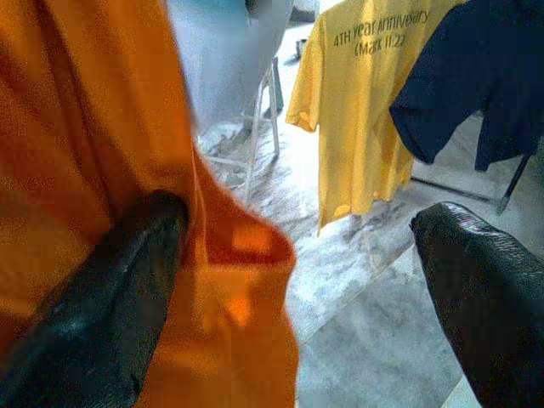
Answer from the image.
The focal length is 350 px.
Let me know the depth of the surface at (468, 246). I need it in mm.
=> Around 74 mm
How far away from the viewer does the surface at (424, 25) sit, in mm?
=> Around 748 mm
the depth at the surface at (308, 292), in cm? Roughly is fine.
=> Around 94 cm
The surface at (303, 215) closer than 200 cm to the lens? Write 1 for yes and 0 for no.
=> 1
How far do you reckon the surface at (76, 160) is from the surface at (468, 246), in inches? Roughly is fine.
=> Around 4 in
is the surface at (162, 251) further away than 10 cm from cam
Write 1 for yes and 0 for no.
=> 0
